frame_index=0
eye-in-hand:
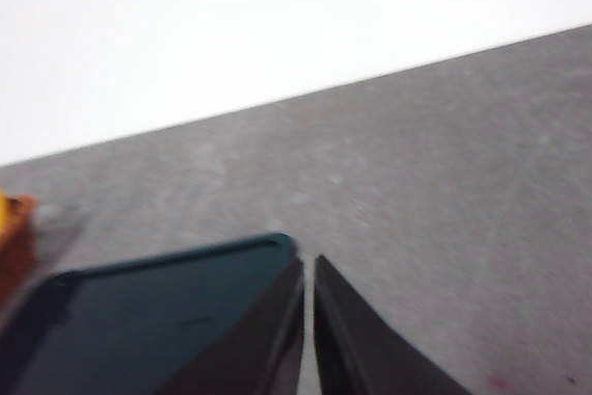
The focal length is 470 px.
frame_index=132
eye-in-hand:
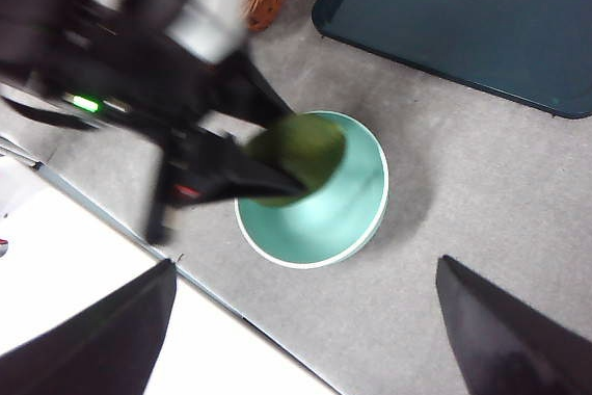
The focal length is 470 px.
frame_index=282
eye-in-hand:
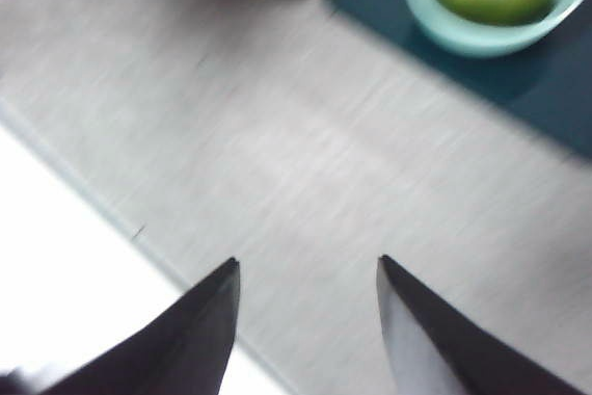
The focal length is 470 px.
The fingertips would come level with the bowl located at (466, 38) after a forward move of 23.0 cm.
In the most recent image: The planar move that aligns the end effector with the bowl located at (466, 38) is 11.1 cm right and 3.2 cm up.
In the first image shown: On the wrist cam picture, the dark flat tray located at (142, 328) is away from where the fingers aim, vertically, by 19.1 cm down.
